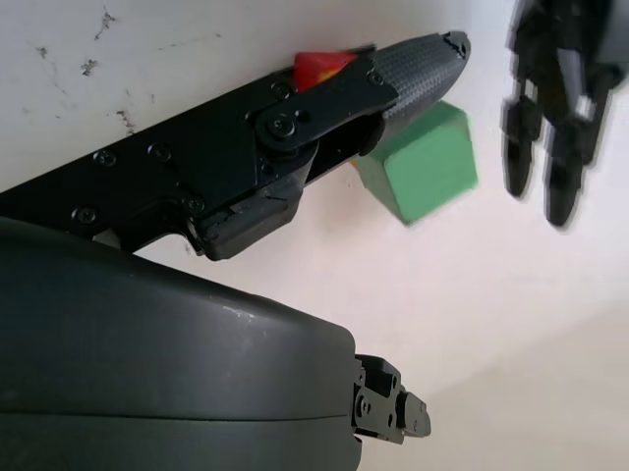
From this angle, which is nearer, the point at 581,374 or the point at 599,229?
the point at 599,229

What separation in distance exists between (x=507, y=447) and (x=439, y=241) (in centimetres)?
60.7

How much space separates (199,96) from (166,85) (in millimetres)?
21

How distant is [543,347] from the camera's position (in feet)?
2.344

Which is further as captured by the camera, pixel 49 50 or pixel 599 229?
pixel 599 229

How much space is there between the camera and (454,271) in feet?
1.590

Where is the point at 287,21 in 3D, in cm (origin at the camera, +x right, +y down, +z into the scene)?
(-2.4, -14.5, 25.8)

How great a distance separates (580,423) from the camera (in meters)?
0.778

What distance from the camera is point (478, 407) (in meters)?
0.773

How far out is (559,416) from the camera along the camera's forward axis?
2.605 ft

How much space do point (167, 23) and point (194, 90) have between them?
4.2 centimetres

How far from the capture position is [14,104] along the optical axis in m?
0.230

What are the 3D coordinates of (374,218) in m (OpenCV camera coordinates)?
(0.052, -0.018, 0.387)

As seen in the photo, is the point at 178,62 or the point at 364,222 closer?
the point at 178,62

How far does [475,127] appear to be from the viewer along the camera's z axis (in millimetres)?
365

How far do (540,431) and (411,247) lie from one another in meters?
0.633

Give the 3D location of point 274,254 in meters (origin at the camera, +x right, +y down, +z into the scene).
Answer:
(-0.046, 0.017, 0.367)

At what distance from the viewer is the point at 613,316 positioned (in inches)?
29.40

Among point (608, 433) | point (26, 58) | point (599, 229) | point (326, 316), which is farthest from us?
point (608, 433)

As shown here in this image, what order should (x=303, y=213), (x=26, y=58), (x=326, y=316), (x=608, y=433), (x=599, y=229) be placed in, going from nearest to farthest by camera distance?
1. (x=26, y=58)
2. (x=303, y=213)
3. (x=326, y=316)
4. (x=599, y=229)
5. (x=608, y=433)

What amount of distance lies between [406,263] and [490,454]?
60.6cm

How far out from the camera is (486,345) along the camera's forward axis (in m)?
0.629

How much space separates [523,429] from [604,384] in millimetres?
201
